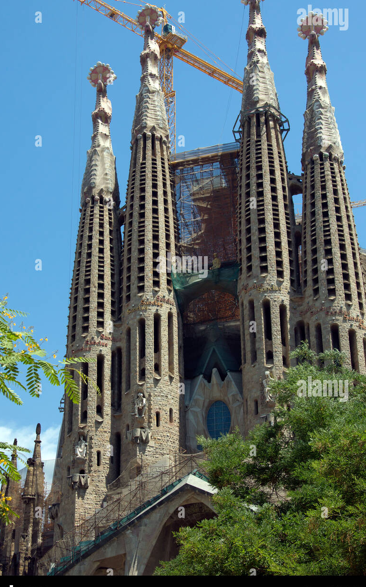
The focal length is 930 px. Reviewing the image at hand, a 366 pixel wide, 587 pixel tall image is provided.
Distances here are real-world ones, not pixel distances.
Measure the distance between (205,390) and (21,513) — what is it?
761 inches

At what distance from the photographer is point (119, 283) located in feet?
211

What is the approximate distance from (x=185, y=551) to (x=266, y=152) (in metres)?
38.1

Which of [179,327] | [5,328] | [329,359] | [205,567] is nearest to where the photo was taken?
[5,328]

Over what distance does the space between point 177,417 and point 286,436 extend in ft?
75.3

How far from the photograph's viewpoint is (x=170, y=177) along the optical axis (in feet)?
228

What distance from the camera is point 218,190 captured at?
72.0m

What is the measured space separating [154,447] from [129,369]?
19.1 feet

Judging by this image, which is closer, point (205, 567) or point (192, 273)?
point (205, 567)

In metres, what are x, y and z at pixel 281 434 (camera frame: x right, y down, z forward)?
(3.71, 5.31, 35.13)

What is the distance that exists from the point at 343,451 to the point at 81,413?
32.0m

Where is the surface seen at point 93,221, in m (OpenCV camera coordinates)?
(-6.29, -5.10, 65.52)

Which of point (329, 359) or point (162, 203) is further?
point (162, 203)

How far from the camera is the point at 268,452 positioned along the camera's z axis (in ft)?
113

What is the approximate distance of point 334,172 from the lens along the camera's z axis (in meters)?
62.6

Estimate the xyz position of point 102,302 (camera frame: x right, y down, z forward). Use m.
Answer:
(-5.40, 0.57, 62.25)

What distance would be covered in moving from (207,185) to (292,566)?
158 ft

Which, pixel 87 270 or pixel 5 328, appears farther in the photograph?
pixel 87 270

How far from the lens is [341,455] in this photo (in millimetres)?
28428

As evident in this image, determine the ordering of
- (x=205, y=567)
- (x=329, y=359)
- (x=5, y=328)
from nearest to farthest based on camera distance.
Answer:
(x=5, y=328) → (x=205, y=567) → (x=329, y=359)

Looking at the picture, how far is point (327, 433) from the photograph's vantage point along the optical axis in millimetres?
30832

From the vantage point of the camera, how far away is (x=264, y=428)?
119 feet

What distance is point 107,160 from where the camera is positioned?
6899 cm
